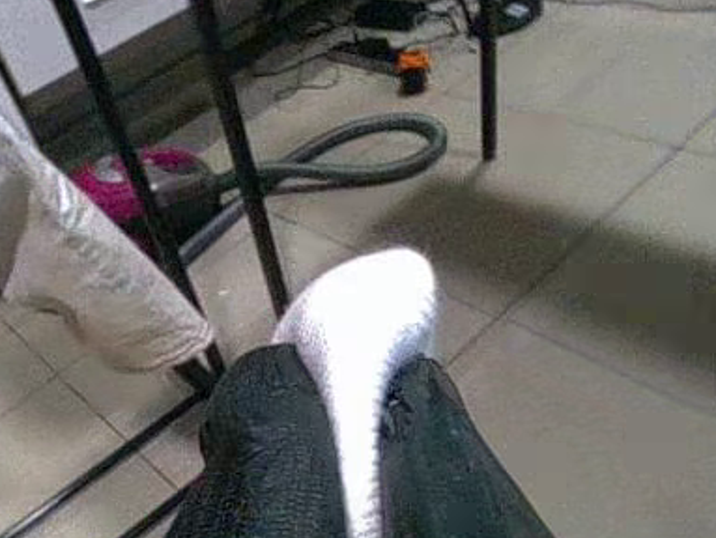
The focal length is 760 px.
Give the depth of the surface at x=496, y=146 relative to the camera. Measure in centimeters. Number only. 146.1
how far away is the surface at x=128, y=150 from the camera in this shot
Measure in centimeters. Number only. 84.2
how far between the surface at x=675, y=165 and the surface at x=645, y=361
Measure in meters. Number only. 0.423
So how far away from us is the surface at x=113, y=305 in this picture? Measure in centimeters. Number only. 70.5
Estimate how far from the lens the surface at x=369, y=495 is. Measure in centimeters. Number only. 6.9
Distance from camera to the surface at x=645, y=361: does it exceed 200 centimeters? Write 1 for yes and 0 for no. 0
